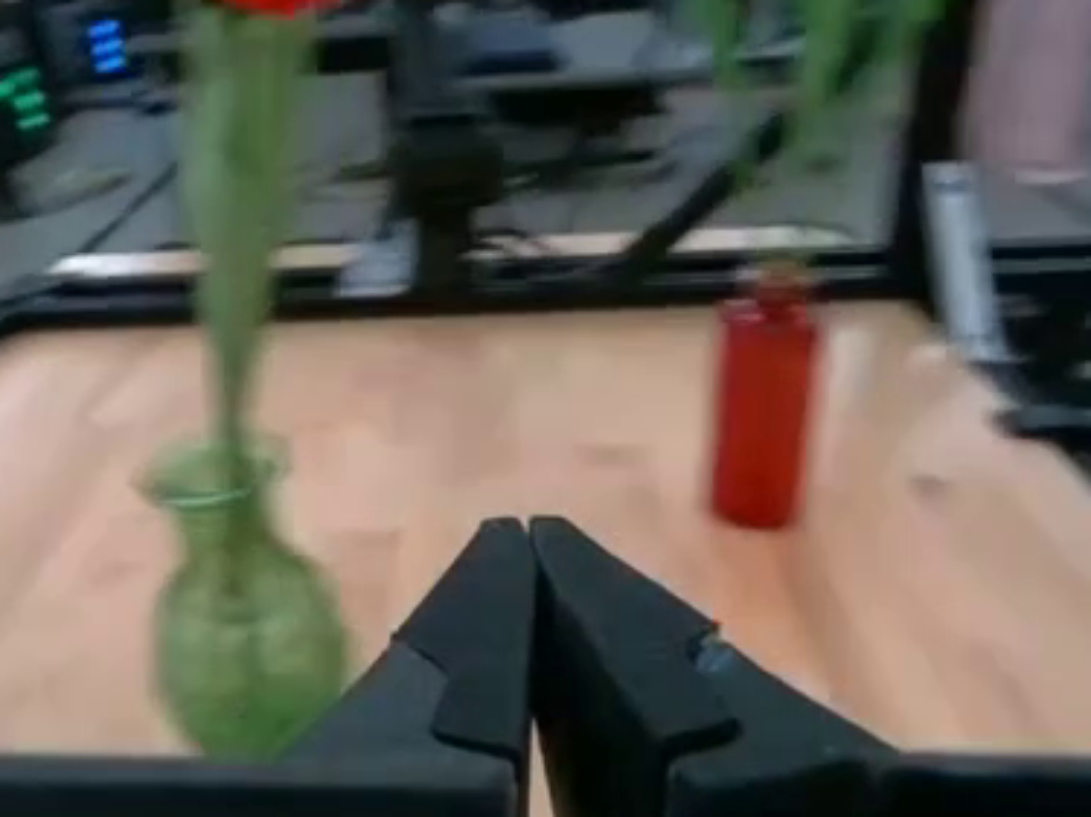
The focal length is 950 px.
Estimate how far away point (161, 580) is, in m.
0.49
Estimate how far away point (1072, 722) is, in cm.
37.7
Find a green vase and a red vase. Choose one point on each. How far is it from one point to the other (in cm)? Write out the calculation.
Green vase: pixel (248, 626), depth ≈ 33.9 cm
Red vase: pixel (766, 335), depth ≈ 46.1 cm
Difference across the image ≈ 25.6 cm
Depth difference = 46.1 - 33.9 = 12.2 cm
Total distance = sqrt(difference across the image^2 + depth difference^2) = sqrt(25.6^2 + 12.2^2) = 28.4 cm
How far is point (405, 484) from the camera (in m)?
0.56
